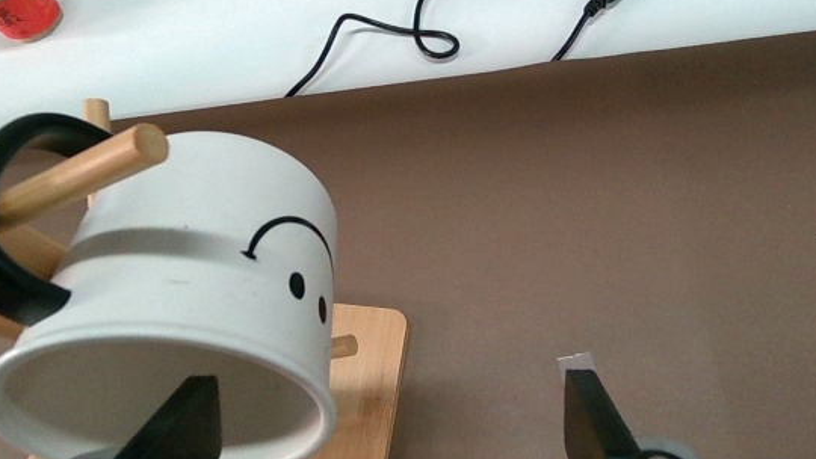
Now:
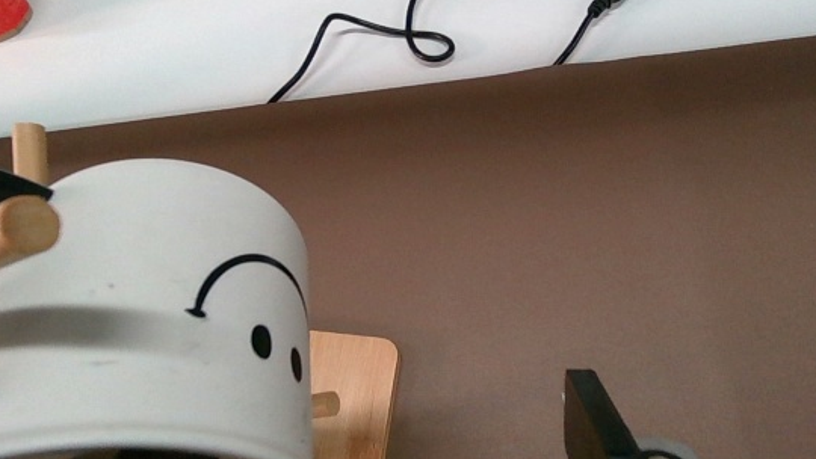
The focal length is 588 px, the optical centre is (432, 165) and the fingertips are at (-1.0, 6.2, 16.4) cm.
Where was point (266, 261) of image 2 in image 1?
[305, 225]
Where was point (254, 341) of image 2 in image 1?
[291, 284]
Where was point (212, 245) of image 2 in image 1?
[262, 205]
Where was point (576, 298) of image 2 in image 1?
[570, 276]
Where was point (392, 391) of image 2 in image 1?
[401, 357]
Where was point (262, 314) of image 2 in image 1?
[298, 265]
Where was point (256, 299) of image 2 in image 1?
[295, 253]
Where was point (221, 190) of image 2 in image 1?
[269, 161]
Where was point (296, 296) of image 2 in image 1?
[326, 256]
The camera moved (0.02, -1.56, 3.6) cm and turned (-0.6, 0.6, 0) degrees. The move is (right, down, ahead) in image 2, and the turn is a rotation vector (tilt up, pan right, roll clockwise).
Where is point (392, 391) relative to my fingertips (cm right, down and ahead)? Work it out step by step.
In image 1: (401, 357)
Lens distortion: small
Corrected for the turn = (401, 357) rotated by (0.6, -0.6, 0) degrees = (395, 350)
Shift in y = 350 - 391 = -41 px
Pixels from centre = 350 - 165 = 185 px
Depth = (focal length · move down - pixels from centre · move ahead) / shift = (588 · (-1.56) - 185 · 3.6) / (-41) = (-917.28 - 666) / (-41) = -1583.28 / (-41) = 38.6 cm
Right of the camera ≈ -2.7 cm
Down from the camera ≈ 15.0 cm
Offset = (right, down, depth) - fingertips = (-2.7, 15.0, 38.6) - (-1.0, 6.2, 16.4) = (-1.7, 8.8, 22.2) cm
Between the fingers? no
